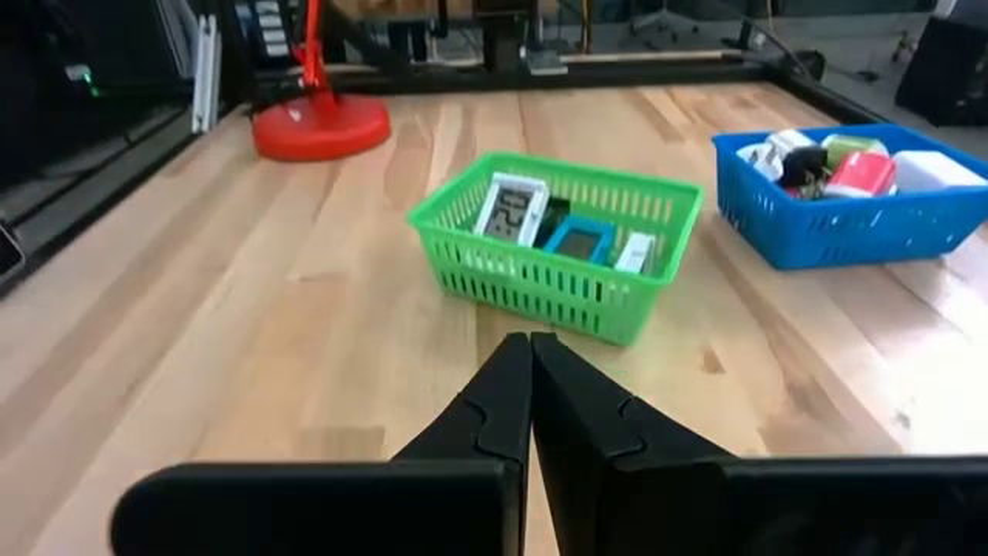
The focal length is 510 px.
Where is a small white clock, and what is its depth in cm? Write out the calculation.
Location: (516, 201)
Opposite edges: (485, 199), (541, 217)
Size in pixels = √((541 − 485)² + (217 − 199)²) = 59 px
Actual size ≈ 3.7 cm
Depth = focal length × actual size / size in pixels = 510 × 3.7 / 59 = 32.0 cm
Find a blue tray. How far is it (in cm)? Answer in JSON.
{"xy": [831, 232], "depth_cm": 30.9}
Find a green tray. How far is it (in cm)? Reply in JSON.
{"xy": [575, 294], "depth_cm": 26.6}
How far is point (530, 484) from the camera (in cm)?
22.1
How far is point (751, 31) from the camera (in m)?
4.017
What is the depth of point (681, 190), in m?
0.314
